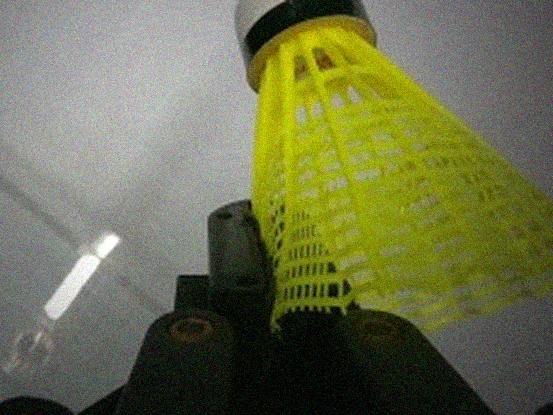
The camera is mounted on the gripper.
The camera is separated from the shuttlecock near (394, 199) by 3 in.
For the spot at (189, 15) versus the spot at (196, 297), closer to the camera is the spot at (196, 297).
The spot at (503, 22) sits 10 in from the camera.
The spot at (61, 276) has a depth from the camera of 10 in.
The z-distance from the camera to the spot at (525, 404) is 10 in.
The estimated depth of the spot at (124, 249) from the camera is 10 in.
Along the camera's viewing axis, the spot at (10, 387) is 10 in out.
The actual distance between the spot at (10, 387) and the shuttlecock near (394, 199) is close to 10 in.
